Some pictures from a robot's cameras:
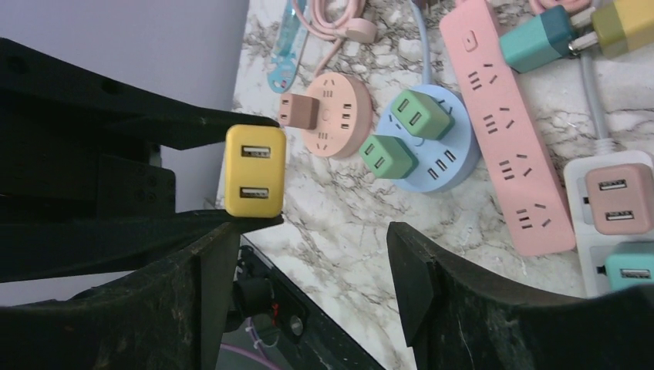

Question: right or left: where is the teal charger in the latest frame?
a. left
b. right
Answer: b

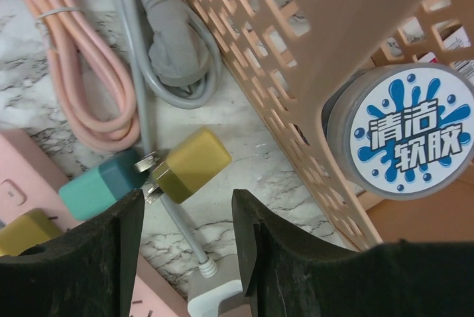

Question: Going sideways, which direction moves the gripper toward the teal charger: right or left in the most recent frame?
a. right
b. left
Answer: b

